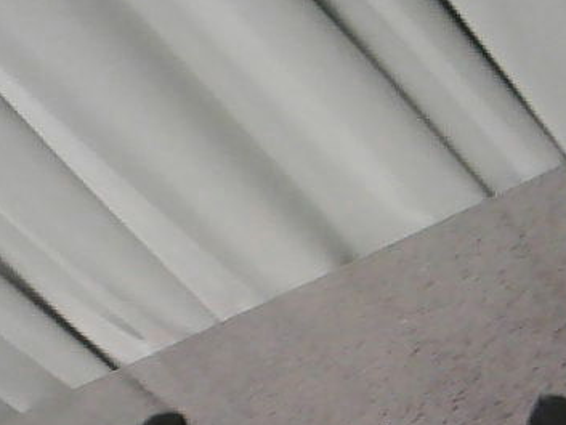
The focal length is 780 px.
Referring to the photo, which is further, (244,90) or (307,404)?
(244,90)

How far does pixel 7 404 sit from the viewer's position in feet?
3.971

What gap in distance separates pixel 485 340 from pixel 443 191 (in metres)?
0.190

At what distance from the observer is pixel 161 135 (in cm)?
74.0

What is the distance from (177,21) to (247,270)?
10.21 inches

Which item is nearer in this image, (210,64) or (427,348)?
(427,348)

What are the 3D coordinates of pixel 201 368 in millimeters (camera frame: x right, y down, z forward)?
(-85, 162, 822)

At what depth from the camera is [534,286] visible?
50.2cm

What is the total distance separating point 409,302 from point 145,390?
404 mm

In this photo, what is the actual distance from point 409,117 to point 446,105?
0.114 feet

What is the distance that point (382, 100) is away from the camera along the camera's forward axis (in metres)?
0.632

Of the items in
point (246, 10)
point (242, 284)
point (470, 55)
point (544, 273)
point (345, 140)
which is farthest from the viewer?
point (242, 284)

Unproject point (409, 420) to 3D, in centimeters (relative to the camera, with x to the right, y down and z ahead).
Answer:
(8.1, 13.3, 49.1)

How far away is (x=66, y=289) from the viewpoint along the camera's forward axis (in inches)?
38.56

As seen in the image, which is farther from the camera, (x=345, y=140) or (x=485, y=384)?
(x=345, y=140)

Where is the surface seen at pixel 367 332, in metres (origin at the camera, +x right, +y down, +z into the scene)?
(0.067, 0.096, 0.618)

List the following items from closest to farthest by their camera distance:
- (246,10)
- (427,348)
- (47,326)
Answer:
(427,348) → (246,10) → (47,326)

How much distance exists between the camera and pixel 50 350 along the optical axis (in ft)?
3.518

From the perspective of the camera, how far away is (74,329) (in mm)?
1052

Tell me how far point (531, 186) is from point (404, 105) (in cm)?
12.1

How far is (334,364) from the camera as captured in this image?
622mm

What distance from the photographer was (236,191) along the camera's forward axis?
757 millimetres

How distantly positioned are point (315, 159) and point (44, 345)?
0.544m
